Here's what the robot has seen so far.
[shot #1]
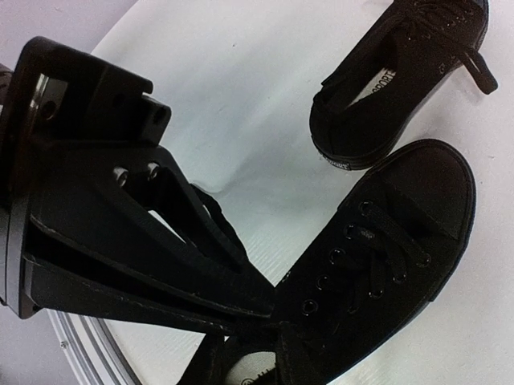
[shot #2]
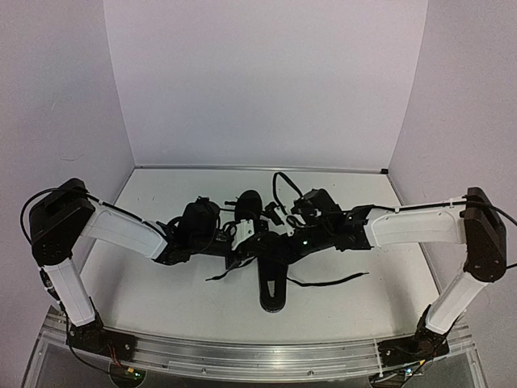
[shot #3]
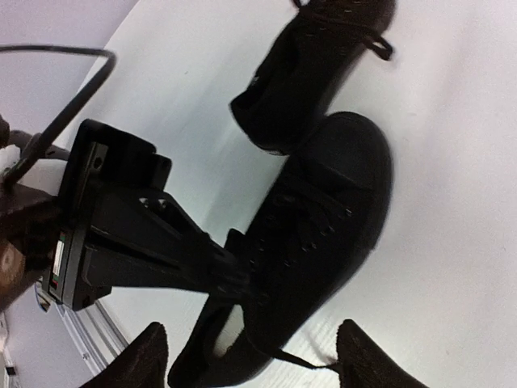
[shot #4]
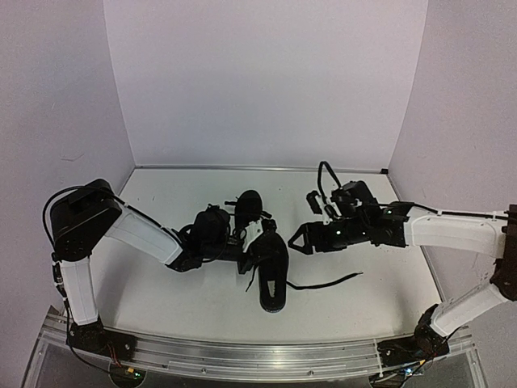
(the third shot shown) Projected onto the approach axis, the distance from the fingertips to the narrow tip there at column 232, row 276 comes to 37 millimetres.
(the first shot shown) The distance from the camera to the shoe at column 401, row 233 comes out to 136 millimetres.
